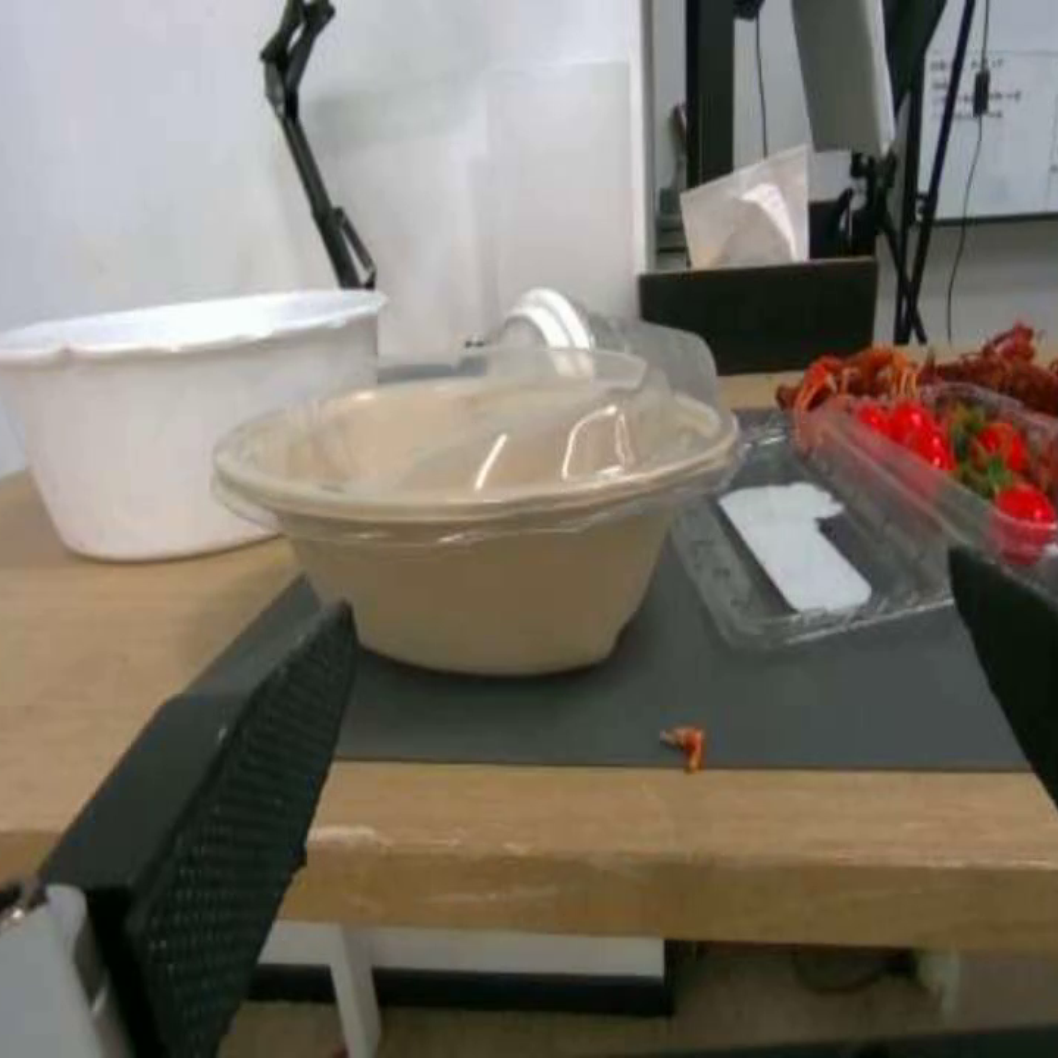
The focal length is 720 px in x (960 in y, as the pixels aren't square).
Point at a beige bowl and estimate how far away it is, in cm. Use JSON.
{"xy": [472, 513], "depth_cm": 20.5}
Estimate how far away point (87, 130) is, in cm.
80.7
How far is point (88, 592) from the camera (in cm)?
36.6
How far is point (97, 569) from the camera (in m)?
0.391
